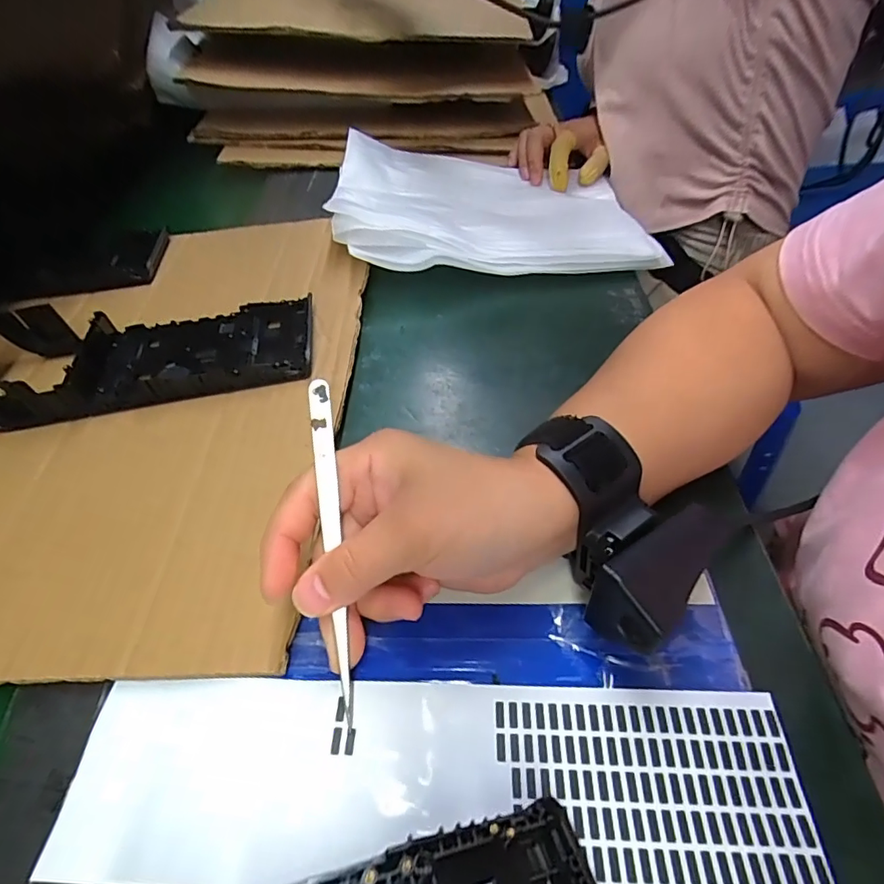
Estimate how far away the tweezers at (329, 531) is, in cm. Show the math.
Opposite edges: (318, 378), (347, 726)
Actual span parallel to the image plane: about 13.6 cm
Span in the image = sqrt((347 - 318)^2 + (726 - 378)^2) = 349 px
Focal length: about 510 px
Depth = focal length * actual span / span in the image = 510 * 13.6 / 349 = 19.9 cm
